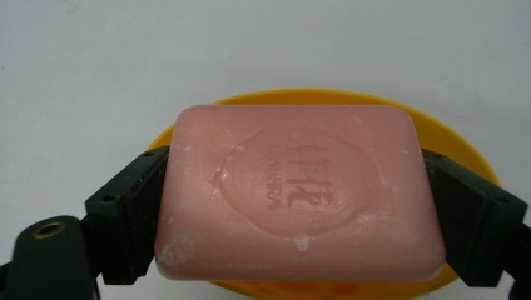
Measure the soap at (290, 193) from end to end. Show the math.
True size: about 7.5 cm
Edge pixels: (163, 193), (430, 193)
Size in pixels = 430 - 163 = 267 px
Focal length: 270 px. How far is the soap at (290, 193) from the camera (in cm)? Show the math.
Distance = focal length * true size / size in pixels = 270 * 7.5 / 267 = 7.6 cm
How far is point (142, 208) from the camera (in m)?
0.071
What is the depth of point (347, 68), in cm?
17.3
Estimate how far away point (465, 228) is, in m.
0.068
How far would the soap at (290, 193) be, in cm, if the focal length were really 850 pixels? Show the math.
Distance = focal length * true size / size in pixels = 850 * 7.5 / 267 = 23.9 cm
